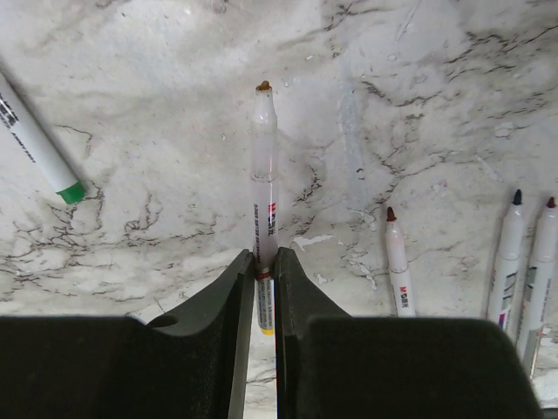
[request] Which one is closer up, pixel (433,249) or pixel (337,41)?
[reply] pixel (337,41)
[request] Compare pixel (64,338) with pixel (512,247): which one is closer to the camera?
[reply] pixel (64,338)
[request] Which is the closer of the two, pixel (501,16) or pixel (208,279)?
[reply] pixel (501,16)
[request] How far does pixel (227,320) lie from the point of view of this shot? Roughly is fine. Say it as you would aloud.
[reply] seventy-six millimetres
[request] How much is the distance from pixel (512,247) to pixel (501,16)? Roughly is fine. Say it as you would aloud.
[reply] one hundred millimetres
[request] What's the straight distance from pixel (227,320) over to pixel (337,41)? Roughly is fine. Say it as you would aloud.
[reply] one hundred six millimetres
